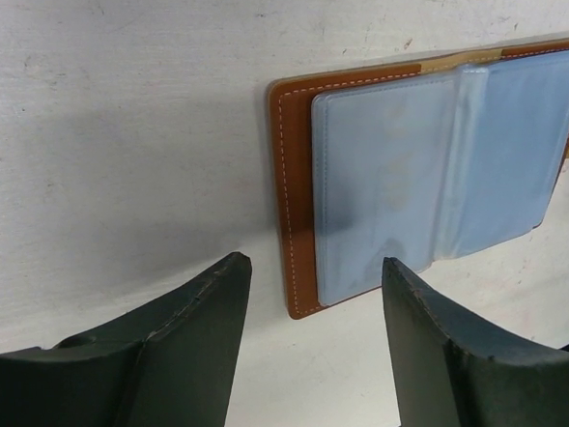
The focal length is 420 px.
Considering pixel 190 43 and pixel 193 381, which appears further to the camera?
pixel 190 43

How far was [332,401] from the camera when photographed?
243 mm

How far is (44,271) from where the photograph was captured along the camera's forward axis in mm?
138

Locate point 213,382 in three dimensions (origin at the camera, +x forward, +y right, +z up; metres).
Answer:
(0.108, -0.018, -0.043)

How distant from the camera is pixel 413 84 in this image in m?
0.152

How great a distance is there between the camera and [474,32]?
0.514ft

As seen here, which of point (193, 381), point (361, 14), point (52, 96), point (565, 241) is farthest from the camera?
point (565, 241)

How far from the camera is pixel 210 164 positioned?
142 millimetres

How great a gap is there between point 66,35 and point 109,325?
7.3cm

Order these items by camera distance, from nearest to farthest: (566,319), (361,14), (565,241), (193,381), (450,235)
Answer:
(193,381) < (361,14) < (450,235) < (565,241) < (566,319)

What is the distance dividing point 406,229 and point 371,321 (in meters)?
0.063

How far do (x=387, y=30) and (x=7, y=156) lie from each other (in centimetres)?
12.2

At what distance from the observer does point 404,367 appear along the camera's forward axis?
0.328ft

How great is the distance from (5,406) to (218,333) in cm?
6.8

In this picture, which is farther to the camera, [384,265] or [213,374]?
[384,265]

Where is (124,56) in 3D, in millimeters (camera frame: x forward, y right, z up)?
(117, -43, 42)

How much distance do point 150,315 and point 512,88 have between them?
0.542 ft

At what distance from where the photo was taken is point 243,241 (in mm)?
162

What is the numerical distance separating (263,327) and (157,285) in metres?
0.055

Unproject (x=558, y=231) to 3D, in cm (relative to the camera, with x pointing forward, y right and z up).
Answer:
(25.8, 18.2, -1.2)

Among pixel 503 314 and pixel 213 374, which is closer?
pixel 213 374

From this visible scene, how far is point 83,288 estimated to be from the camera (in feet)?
0.479

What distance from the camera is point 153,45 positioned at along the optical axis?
0.389 ft
